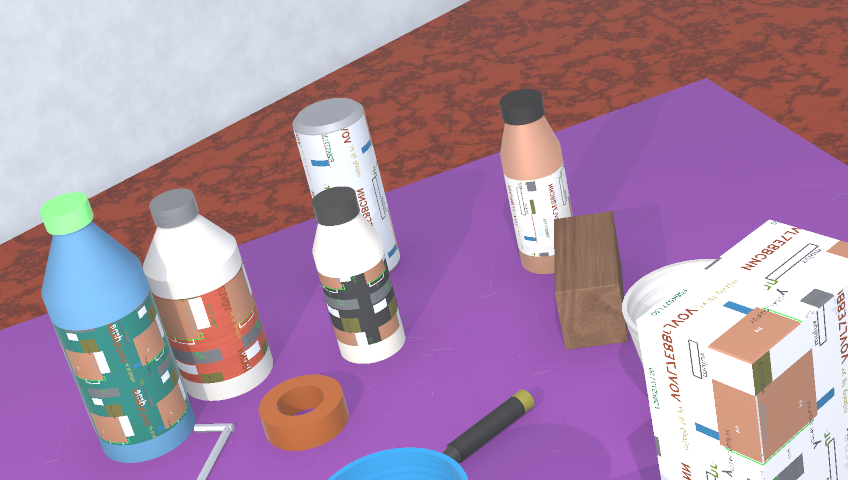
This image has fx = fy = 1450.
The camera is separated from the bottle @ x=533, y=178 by 3 ft.
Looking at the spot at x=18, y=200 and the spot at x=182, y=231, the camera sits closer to the spot at x=182, y=231.
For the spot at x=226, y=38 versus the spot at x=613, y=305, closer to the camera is the spot at x=613, y=305.
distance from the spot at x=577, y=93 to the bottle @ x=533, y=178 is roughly 8 ft
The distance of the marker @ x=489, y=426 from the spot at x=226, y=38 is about 9 ft.
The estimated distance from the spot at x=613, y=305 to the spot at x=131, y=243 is 7 ft.
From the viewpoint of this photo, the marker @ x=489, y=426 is 3 ft away.
